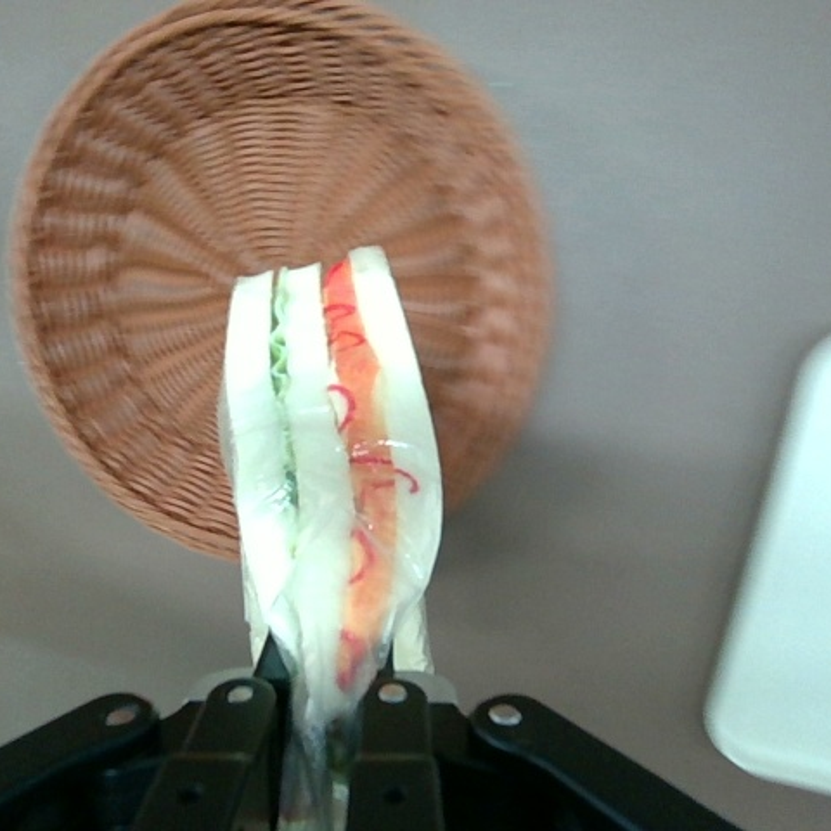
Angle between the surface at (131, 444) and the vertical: 33 deg
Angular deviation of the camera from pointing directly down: 13 deg
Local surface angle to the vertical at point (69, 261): 35 deg
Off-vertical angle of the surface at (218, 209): 88 deg
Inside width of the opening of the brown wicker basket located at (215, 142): 26.9 centimeters
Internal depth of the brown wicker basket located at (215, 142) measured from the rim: 4.9 centimeters
